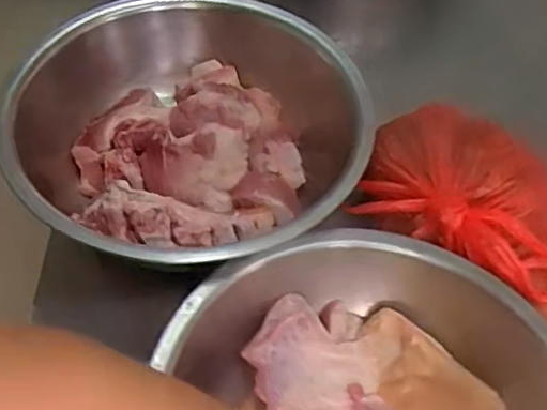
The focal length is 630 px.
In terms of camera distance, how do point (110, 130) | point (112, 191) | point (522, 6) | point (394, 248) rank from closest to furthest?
1. point (394, 248)
2. point (112, 191)
3. point (110, 130)
4. point (522, 6)

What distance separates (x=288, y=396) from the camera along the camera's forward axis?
0.60 m

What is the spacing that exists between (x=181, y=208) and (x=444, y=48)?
30.96 inches

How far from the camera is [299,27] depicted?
2.717 feet

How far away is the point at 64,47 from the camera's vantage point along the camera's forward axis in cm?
81.6

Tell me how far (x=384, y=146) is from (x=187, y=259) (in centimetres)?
28.3

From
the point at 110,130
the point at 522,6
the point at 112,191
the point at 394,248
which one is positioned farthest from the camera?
the point at 522,6

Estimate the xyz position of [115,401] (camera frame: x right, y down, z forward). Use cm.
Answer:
(-7.6, 9.4, 29.7)

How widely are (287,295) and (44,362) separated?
1.249 ft

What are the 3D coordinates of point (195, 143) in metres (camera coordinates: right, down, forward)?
(-0.096, -0.075, 0.764)

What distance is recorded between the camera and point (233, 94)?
81.7 cm

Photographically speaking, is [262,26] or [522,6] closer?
[262,26]

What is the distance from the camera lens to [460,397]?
2.021 feet

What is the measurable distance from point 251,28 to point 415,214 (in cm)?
33.9

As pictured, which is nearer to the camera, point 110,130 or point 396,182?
point 396,182

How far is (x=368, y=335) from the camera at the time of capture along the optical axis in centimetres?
67.0

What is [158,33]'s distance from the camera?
83.4 centimetres

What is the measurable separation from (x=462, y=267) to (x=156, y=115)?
1.404 ft

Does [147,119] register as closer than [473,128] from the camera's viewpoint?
No

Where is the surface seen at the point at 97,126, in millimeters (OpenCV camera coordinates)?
(-232, -103, 812)

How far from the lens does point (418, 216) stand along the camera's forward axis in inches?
27.48

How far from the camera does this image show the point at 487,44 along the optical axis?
49.30 inches
